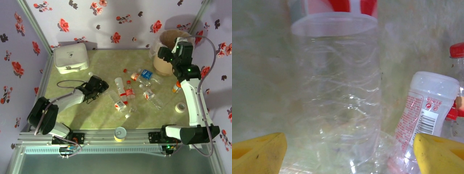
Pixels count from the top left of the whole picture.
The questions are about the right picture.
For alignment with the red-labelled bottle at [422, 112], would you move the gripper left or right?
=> Going by the photo, right.
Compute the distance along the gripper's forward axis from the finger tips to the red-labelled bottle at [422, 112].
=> That'd be 0.067 m.
